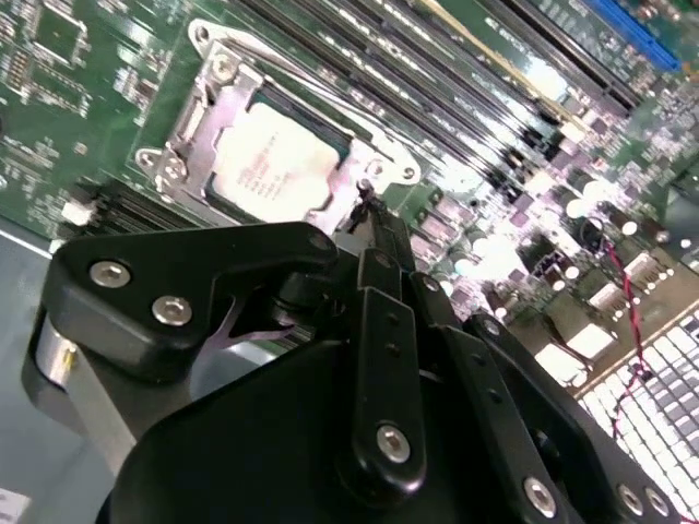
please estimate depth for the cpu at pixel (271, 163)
17.4 cm

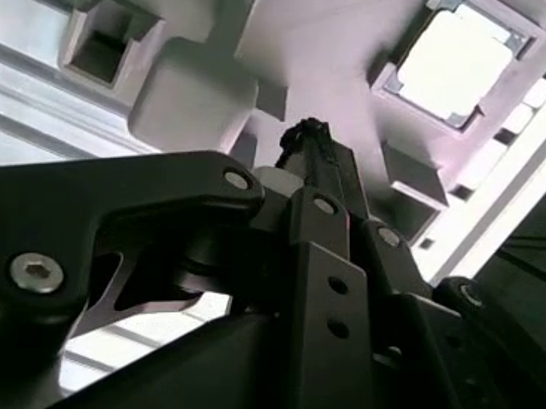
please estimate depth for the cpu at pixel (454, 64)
27.5 cm

